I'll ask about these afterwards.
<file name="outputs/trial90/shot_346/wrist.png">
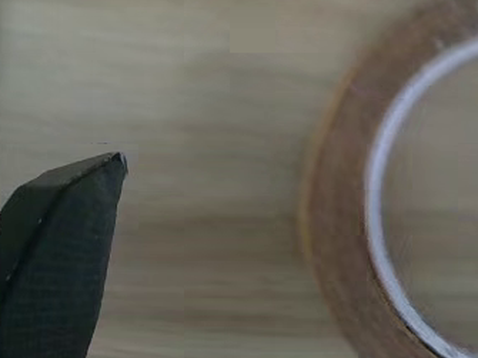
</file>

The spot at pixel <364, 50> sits thirteen centimetres from the camera.
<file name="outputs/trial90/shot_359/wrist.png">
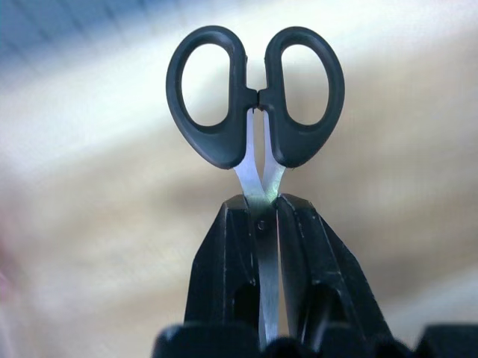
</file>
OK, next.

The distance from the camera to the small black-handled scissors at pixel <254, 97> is nine centimetres.
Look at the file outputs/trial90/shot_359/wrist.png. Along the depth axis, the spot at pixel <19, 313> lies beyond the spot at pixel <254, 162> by five centimetres.
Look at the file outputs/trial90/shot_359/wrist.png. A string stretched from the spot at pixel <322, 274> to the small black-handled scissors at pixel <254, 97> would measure six centimetres.
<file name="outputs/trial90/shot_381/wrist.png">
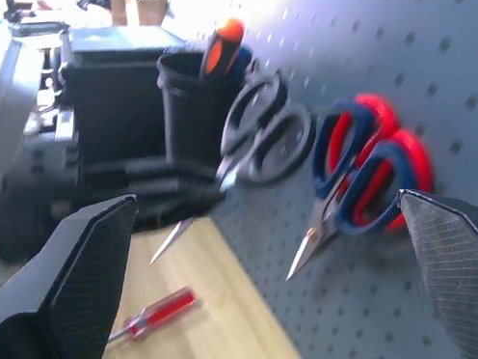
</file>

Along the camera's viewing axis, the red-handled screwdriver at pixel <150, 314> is forty-two centimetres out.
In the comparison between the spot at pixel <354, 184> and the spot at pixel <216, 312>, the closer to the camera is the spot at pixel <354, 184>.
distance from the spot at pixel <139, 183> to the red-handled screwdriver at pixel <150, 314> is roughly twenty-seven centimetres
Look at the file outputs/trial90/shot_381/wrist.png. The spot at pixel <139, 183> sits twenty centimetres from the camera.
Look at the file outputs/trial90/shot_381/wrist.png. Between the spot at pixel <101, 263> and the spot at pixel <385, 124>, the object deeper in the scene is the spot at pixel <385, 124>.
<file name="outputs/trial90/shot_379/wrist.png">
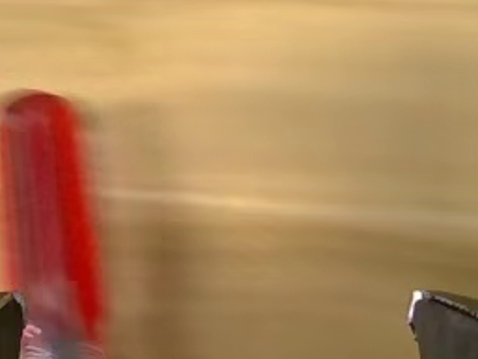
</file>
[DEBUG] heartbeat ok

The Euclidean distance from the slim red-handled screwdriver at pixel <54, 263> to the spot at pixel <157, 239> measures three centimetres.
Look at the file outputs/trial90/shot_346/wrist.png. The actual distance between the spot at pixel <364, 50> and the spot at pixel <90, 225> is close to eight centimetres.
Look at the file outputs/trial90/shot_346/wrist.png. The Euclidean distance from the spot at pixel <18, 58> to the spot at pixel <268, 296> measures eight centimetres.
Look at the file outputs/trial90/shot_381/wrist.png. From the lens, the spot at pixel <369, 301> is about twenty-nine centimetres away.
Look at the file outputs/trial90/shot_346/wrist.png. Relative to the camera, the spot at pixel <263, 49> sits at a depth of thirteen centimetres.
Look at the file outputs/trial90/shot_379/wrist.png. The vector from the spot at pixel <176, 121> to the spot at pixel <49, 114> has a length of four centimetres.
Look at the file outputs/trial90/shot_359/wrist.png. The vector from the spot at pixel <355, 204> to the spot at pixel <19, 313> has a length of eighteen centimetres.
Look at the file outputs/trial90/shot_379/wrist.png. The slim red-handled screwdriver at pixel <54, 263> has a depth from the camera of seventeen centimetres.
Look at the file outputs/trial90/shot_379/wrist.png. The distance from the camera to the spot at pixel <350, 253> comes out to nineteen centimetres.
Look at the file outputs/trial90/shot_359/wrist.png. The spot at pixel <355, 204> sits fourteen centimetres from the camera.
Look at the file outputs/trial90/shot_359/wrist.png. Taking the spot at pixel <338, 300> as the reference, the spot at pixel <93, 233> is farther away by nine centimetres.
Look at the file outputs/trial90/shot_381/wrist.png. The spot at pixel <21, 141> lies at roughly fourteen centimetres from the camera.
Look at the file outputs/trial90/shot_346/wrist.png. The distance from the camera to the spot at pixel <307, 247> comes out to thirteen centimetres.
